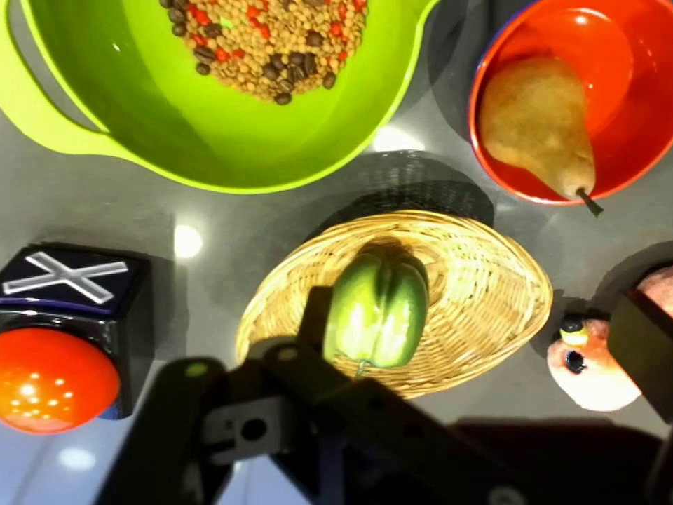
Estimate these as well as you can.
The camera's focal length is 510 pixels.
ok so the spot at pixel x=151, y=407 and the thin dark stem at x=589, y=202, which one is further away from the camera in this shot the thin dark stem at x=589, y=202
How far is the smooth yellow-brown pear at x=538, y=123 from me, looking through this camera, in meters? 0.283 meters
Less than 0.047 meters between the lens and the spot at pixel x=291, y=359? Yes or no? no
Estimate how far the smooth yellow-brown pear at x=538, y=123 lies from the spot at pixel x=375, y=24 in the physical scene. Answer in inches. 4.4 inches
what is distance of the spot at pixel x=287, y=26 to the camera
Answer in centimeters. 31.7 centimeters
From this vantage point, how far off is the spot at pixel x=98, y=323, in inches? 14.4 inches
